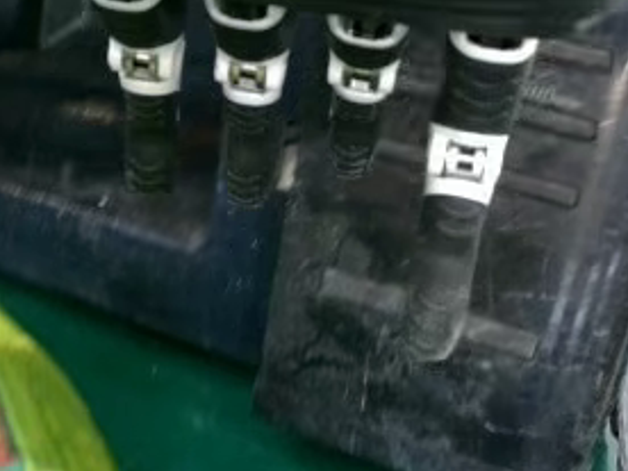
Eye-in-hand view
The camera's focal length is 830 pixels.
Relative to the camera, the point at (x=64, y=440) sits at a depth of 17.3 cm.
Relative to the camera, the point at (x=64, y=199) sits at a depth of 31.7 cm.
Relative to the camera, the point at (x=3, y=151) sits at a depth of 35.1 cm.
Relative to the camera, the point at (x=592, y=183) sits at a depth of 21.1 cm.
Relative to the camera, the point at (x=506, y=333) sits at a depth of 22.8 cm.
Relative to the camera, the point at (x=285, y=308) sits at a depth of 25.0 cm.
